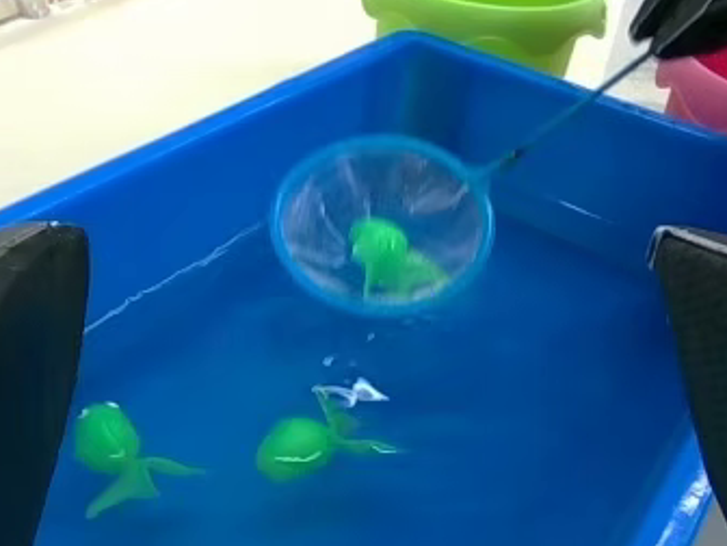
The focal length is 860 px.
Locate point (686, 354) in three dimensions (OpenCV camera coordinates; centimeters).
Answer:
(3.5, 0.9, 9.3)

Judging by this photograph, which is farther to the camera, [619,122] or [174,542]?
[619,122]

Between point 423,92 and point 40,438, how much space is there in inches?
11.68

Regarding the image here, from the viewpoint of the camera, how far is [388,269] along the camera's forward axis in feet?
0.93

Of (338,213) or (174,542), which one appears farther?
(338,213)

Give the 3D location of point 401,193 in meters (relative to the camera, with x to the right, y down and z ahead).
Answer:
(0.013, -0.029, 0.308)

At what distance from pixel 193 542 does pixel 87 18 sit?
1.429 ft

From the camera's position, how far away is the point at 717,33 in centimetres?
26.9

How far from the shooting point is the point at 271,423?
0.24 meters

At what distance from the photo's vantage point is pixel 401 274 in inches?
11.21

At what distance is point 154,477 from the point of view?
22.3 cm

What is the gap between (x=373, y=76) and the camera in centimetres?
33.3

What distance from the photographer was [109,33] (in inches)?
21.08

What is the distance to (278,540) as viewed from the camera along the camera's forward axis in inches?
8.41

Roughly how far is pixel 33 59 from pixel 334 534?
1.280 ft

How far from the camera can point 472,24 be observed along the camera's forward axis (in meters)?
0.35

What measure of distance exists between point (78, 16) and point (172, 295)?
0.34 metres

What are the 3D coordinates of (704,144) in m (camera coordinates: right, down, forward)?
(0.118, -0.045, 0.300)

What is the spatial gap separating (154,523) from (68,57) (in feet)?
1.22
